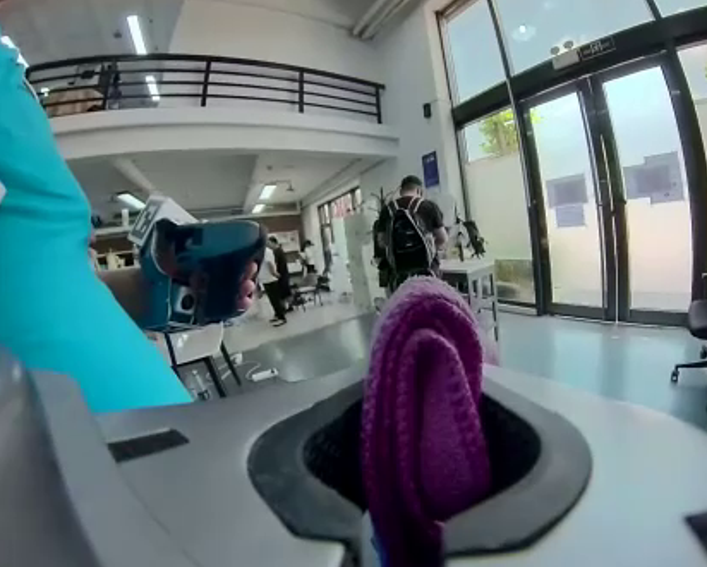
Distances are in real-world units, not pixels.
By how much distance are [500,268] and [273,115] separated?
3.427 meters

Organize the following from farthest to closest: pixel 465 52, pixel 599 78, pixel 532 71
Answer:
pixel 465 52, pixel 532 71, pixel 599 78

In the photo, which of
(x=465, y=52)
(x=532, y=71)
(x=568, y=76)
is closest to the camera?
(x=568, y=76)

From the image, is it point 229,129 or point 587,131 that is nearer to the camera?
point 587,131

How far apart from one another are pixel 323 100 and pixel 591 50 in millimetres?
3521

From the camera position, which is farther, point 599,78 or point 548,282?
point 548,282

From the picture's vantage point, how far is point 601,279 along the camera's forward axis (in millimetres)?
1777

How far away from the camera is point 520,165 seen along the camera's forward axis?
2.258 meters

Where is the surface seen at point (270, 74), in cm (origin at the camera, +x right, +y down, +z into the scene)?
(-133.2, -276.5, 294.6)

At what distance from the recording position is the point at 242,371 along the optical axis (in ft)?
8.528

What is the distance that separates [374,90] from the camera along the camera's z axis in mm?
3637

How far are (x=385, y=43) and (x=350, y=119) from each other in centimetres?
185.6

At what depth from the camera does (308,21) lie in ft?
9.839

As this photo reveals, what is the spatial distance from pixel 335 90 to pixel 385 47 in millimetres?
1331

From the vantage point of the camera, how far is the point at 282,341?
3.389m

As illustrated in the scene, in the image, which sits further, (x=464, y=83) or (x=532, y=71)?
(x=464, y=83)

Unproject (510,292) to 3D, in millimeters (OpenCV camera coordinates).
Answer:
(1909, 177, 2827)

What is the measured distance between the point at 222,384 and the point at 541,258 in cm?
294.7

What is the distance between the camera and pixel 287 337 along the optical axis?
3.474 meters

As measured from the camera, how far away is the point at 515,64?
1.897 meters

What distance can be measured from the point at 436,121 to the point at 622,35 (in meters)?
2.369

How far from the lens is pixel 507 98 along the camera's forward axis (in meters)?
2.102

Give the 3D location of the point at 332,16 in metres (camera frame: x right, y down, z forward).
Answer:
(-0.675, -4.276, 3.010)
